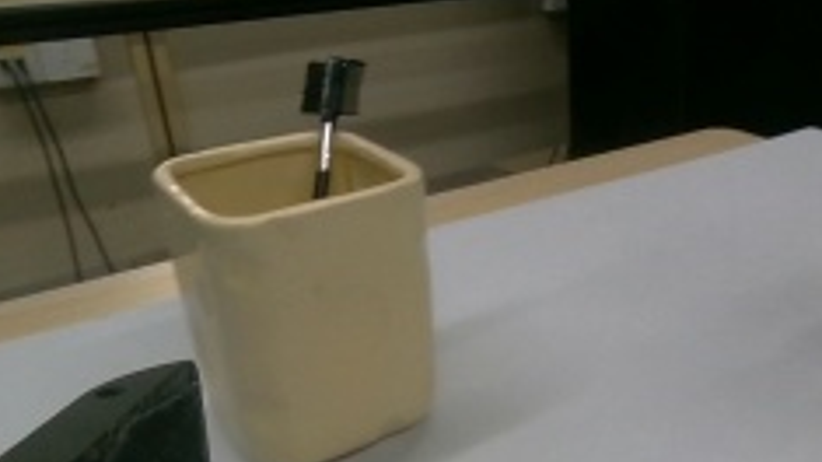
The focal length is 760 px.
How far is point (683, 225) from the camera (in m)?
0.498
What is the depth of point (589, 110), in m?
1.474
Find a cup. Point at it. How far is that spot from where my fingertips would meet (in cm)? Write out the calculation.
Where the fingertips would meet: pixel (552, 389), depth ≈ 11.4 cm
Cup: pixel (302, 302), depth ≈ 25.7 cm
Ahead = object depth − fingertip depth = 25.7 − 11.4 = 14.3 cm
Right of the fingertips ≈ -7.2 cm
Down from the fingertips ≈ -2.0 cm
Distance = √(ahead² + right² + down²) = √(14.3² + (-7.2)² + (-2.0)²) = 16.1 cm
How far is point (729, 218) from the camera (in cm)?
50.8
